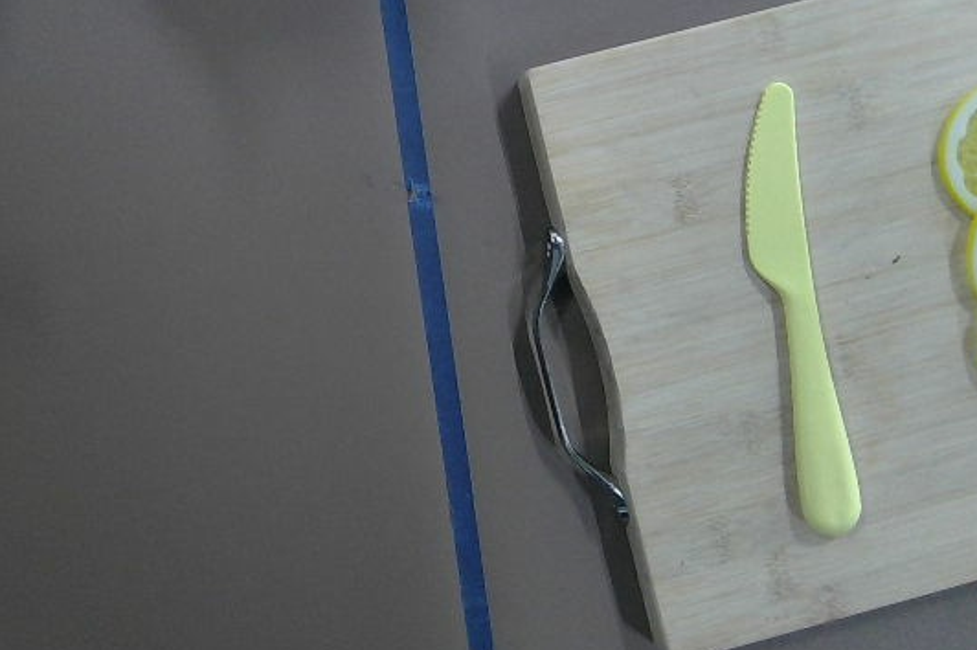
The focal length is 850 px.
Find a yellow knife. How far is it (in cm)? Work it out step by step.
Location: (797, 324)
Edge pixels: (758, 104), (830, 537)
Size in the image = sqrt((830 - 758)^2 + (537 - 104)^2) = 439 px
Physical size: about 17.0 cm
Depth = focal length * physical size / size in the image = 850 * 17.0 / 439 = 32.9 cm
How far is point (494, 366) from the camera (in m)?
0.340
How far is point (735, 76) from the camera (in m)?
0.331
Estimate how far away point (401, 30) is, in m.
0.339
